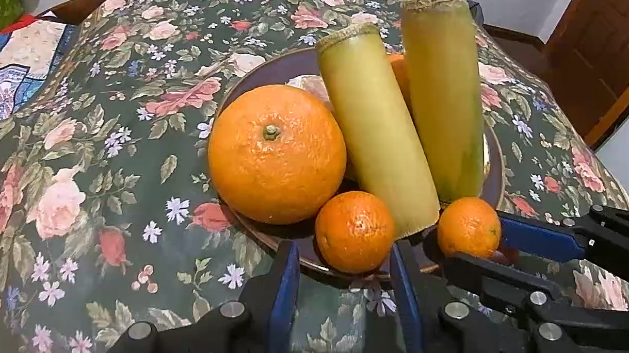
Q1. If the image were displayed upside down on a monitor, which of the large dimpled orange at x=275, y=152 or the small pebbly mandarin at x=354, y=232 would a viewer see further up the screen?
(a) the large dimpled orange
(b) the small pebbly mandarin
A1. (b)

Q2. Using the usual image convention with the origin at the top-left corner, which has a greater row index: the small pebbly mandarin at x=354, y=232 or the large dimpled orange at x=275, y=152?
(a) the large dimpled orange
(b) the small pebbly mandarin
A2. (b)

